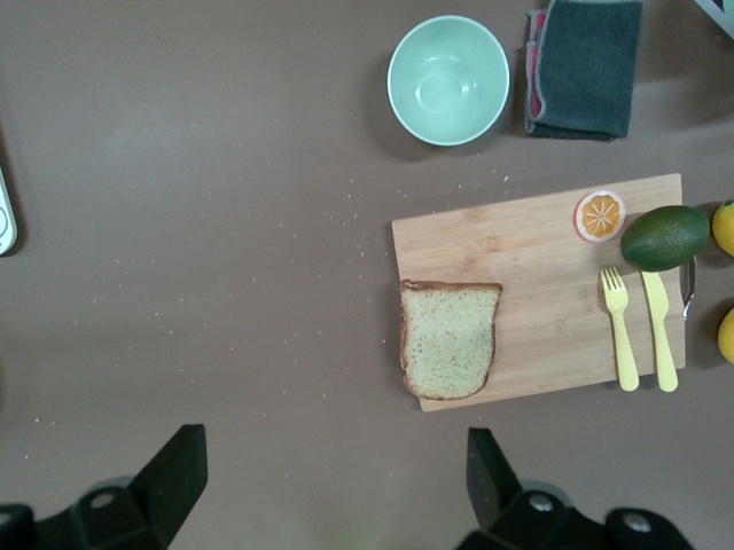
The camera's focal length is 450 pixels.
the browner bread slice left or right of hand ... Right.
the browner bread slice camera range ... 507mm.
